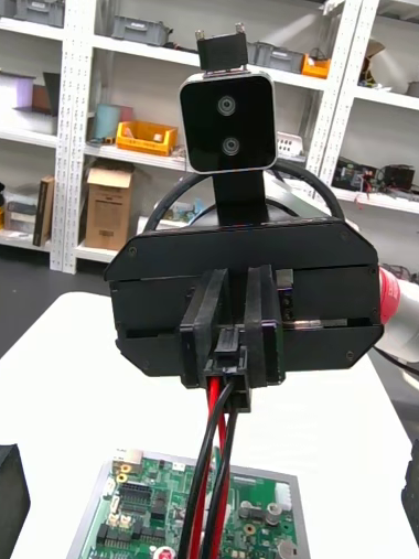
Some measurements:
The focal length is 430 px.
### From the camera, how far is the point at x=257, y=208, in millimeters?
Approximately 220 millimeters.

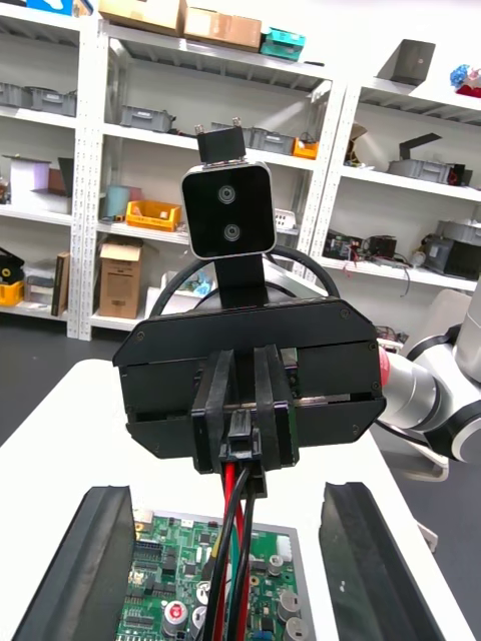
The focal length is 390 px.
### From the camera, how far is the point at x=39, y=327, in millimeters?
Approximately 2616 millimeters.

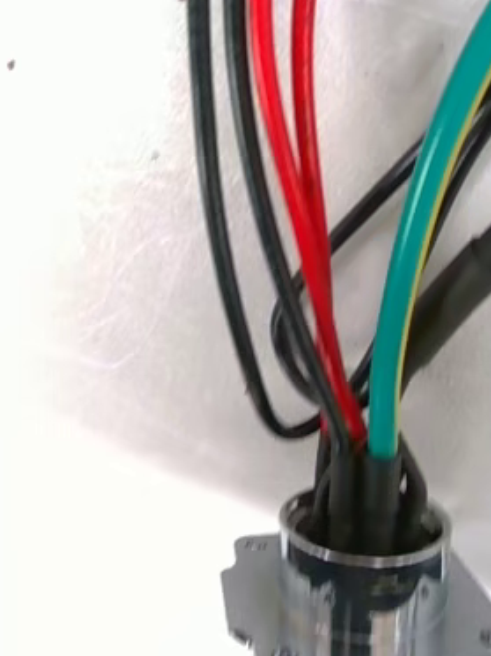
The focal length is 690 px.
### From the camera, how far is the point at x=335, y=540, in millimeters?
Approximately 83 millimeters.

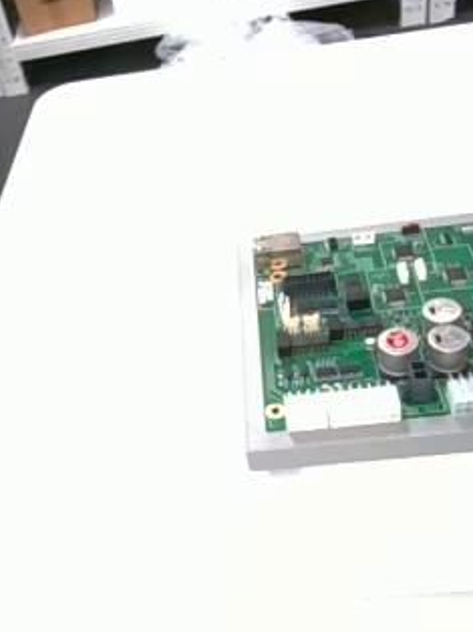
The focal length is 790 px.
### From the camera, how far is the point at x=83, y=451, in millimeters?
Approximately 556 millimeters.

